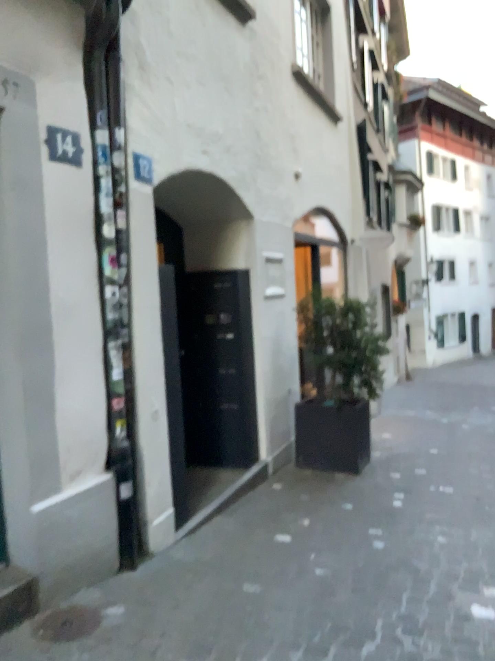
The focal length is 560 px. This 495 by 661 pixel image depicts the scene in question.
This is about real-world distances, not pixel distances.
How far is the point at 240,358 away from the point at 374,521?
1.69 m

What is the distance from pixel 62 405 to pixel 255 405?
2.42m

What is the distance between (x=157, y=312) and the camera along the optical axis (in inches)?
130

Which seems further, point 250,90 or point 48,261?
point 250,90

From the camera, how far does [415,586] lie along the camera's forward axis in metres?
2.84

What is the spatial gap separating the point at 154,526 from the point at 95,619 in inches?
35.4

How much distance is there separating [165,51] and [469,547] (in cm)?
355

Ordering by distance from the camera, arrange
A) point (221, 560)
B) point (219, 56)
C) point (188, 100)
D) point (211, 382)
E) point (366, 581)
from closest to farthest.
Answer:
point (366, 581) < point (221, 560) < point (188, 100) < point (219, 56) < point (211, 382)

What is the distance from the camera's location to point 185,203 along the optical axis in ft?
14.8

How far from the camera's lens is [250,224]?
15.7 ft

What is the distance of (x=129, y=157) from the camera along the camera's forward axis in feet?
10.2

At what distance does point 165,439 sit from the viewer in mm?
3416

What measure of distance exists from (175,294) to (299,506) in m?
2.02

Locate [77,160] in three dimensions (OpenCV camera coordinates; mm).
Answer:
(-836, -806, 2758)

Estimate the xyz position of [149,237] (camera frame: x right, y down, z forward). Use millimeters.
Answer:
(-557, -492, 3205)

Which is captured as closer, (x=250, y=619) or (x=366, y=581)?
(x=250, y=619)

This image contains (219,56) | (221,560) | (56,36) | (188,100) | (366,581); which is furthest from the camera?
(219,56)

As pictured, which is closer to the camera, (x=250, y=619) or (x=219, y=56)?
(x=250, y=619)

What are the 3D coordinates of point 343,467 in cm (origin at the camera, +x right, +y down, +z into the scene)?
(86, 129, 499)

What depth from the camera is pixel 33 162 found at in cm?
246

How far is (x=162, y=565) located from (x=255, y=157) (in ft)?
10.8

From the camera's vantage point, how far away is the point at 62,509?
2586mm

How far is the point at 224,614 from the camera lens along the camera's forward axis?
2.48 meters
